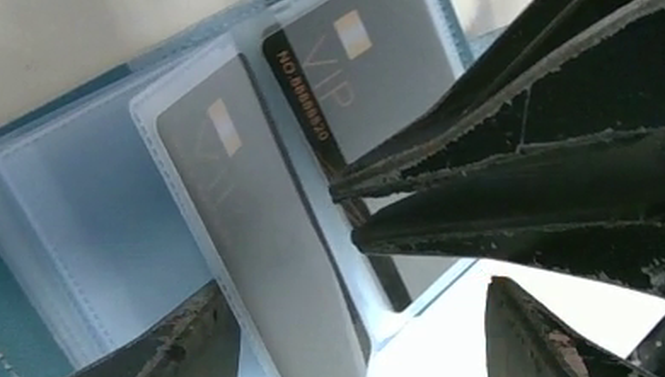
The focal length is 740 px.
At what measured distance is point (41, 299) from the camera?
0.153m

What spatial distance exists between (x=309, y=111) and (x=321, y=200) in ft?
0.075

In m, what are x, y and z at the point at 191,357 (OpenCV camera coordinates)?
(-0.020, 0.024, 0.107)

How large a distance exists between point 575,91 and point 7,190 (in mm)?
109

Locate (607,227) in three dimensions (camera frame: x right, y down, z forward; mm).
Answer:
(46, 7, 121)

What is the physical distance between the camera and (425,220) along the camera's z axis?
15.9 centimetres

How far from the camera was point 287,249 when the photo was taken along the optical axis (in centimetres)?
16.9

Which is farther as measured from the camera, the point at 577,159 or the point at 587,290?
the point at 587,290

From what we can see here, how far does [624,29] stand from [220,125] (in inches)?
3.25

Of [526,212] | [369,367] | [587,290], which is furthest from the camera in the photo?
[587,290]

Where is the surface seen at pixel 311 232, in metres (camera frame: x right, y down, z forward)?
(-0.005, 0.011, 0.184)

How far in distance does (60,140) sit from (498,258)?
0.092 m

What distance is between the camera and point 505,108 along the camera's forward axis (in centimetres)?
12.4

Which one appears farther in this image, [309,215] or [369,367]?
[369,367]

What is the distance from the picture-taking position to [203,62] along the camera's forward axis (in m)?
0.156

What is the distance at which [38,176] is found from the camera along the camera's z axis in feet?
0.499

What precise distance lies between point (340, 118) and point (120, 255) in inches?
2.58

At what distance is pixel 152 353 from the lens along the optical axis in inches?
4.03

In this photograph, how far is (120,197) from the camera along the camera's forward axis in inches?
6.41

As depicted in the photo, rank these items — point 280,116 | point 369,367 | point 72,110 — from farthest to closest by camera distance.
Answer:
point 369,367 → point 280,116 → point 72,110

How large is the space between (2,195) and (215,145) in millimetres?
43

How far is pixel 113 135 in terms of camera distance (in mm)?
162
